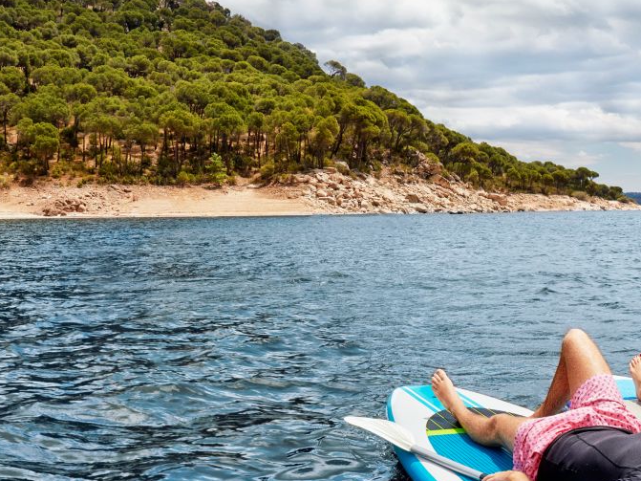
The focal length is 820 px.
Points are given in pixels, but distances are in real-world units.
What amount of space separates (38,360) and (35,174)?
69.1m

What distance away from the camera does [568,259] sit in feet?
116

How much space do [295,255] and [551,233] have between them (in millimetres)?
31195

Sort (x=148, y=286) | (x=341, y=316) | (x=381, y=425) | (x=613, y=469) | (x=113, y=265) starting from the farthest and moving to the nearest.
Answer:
(x=113, y=265) > (x=148, y=286) > (x=341, y=316) > (x=381, y=425) > (x=613, y=469)

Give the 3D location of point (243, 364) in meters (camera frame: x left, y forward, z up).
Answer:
(1.15, 13.43, -1.98)

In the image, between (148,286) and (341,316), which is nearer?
(341,316)

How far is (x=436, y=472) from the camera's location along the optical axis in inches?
278

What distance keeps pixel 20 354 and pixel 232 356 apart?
11.0ft

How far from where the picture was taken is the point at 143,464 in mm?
8569

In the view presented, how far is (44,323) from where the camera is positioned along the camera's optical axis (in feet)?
57.3

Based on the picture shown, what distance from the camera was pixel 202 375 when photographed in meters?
12.7

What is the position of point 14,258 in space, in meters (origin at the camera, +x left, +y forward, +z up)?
(10.72, 31.75, -0.66)

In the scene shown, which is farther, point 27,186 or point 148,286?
point 27,186

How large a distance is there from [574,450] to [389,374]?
6707mm

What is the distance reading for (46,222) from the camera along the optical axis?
206 ft

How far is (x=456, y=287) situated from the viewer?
23822 millimetres

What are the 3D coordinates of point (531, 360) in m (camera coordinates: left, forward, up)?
(-3.56, 13.39, -2.01)

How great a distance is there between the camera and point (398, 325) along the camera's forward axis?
17119 mm

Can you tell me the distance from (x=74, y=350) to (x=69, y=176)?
70.5 metres

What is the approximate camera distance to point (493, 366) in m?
13.0

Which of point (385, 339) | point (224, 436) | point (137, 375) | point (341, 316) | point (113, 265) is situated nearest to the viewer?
point (224, 436)

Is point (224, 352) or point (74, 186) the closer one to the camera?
point (224, 352)

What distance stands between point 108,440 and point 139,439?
1.06 ft
